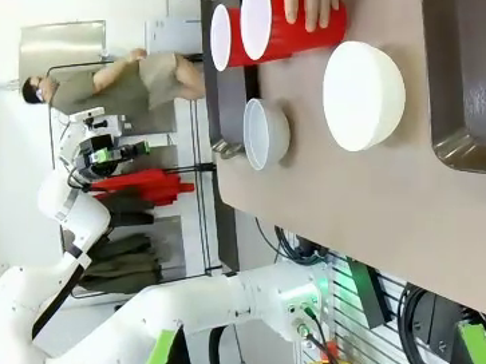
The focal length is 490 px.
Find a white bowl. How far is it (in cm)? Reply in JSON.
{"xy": [364, 86], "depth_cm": 46.3}
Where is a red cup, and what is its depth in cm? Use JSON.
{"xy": [269, 35], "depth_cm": 52.3}
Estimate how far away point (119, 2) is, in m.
3.678
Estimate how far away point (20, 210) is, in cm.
365.6
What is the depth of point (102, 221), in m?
1.093
